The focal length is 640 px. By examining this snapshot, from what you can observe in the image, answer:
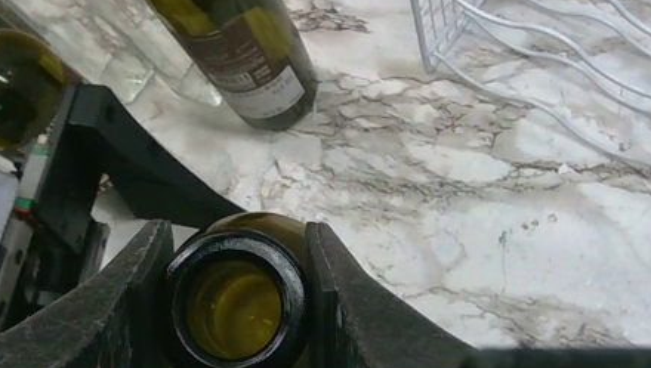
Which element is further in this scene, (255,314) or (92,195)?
(92,195)

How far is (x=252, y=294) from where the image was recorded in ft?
0.416

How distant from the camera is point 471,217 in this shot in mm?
473

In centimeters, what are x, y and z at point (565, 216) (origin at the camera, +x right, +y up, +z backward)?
(16.4, -2.2, -46.0)

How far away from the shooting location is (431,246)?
472 mm

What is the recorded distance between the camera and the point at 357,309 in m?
0.095

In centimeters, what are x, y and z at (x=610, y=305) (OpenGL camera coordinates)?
(18.3, -7.8, -43.7)

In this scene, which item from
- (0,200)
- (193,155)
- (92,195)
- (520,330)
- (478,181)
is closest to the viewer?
(0,200)

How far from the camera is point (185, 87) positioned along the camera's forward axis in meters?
0.558

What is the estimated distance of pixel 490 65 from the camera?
0.506 meters

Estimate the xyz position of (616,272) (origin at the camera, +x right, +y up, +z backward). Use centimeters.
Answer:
(19.0, -5.8, -44.2)

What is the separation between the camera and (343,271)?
0.371ft

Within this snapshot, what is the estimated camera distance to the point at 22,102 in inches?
14.07

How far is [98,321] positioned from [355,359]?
35 mm

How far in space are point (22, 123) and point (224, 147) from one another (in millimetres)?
194

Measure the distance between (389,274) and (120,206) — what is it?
0.222 meters

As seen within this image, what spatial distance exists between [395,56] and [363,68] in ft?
0.091

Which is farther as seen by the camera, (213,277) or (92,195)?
(92,195)

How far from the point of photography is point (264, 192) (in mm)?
512

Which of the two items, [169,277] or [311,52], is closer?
[169,277]

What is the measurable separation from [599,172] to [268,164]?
24.3 cm

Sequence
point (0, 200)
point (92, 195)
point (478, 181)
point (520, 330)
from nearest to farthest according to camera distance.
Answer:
1. point (0, 200)
2. point (92, 195)
3. point (520, 330)
4. point (478, 181)

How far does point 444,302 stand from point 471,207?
0.071 m
